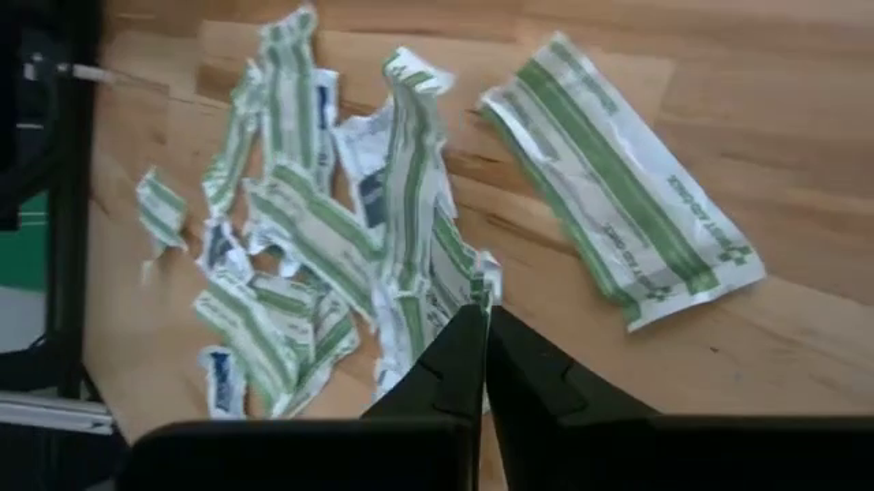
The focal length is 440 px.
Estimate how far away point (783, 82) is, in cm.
9.7
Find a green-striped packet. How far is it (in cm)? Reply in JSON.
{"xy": [669, 254], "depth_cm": 11.0}
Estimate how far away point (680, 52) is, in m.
0.11
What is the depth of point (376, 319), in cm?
17.9
